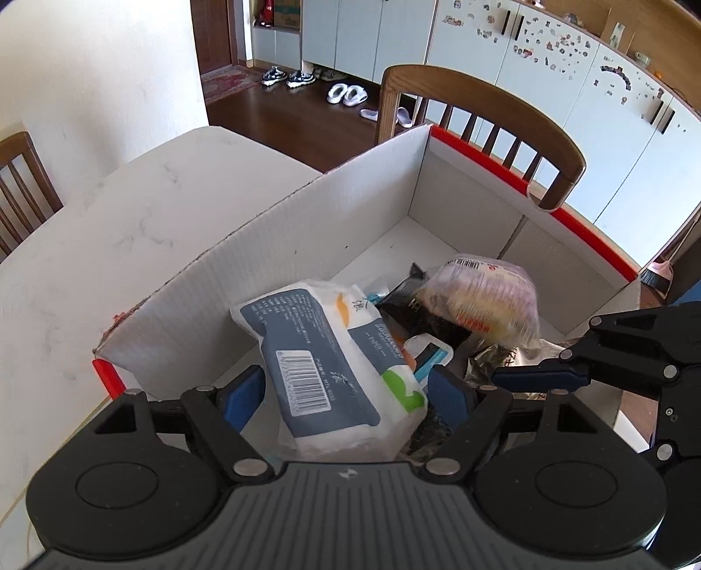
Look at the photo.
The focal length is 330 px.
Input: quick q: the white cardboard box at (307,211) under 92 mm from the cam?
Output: No
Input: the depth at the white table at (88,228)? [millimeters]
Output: Approx. 293 mm
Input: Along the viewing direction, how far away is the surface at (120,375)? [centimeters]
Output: Approx. 12.5 cm
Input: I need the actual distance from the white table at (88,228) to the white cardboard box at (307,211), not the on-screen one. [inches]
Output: Approx. 11.8 in
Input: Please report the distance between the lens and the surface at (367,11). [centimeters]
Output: Approx. 140.1 cm
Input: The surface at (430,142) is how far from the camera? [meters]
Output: Approx. 0.247 m
